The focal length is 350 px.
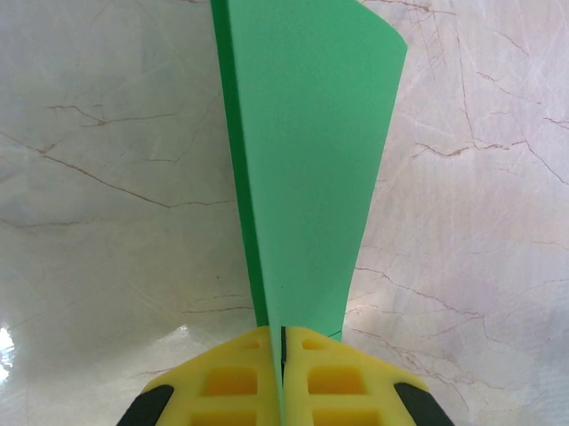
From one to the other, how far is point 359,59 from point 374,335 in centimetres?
10.3

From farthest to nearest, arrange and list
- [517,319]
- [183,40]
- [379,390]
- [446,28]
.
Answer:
1. [517,319]
2. [446,28]
3. [183,40]
4. [379,390]

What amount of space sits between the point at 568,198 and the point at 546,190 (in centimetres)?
2.4

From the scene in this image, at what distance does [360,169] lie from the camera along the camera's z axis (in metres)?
0.12

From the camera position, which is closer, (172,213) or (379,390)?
(379,390)

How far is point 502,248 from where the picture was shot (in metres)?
0.17

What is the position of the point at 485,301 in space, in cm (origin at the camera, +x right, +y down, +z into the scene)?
(10.2, 4.3, 17.2)

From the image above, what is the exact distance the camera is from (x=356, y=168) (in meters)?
0.12

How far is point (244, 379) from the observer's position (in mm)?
69

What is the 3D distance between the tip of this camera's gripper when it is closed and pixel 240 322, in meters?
0.02

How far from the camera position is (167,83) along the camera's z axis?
0.09 m

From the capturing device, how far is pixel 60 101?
0.08 m

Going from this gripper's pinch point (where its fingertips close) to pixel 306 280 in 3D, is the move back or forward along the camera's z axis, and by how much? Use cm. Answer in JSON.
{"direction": "forward", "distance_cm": 2.4}

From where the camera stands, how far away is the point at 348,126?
111 mm

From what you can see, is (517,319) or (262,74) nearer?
(262,74)

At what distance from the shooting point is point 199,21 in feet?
0.28

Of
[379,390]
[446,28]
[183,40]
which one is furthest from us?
[446,28]

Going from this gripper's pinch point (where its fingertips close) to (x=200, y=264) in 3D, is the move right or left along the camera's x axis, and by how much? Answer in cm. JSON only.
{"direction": "left", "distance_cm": 2.3}

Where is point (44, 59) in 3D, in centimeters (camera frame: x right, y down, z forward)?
(-5.0, -3.3, 7.4)

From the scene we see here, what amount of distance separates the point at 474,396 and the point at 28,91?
0.23 m

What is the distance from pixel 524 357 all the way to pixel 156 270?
22.0 cm

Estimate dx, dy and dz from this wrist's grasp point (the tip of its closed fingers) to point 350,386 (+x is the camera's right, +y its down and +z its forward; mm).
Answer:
(14, 0, -23)

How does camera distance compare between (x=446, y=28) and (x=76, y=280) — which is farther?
(x=446, y=28)

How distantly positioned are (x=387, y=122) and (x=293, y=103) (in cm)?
3.7

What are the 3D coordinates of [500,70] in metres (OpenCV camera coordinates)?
(0.089, -0.058, 0.139)

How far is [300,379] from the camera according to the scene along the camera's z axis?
63 millimetres

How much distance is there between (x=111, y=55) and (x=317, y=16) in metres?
0.06
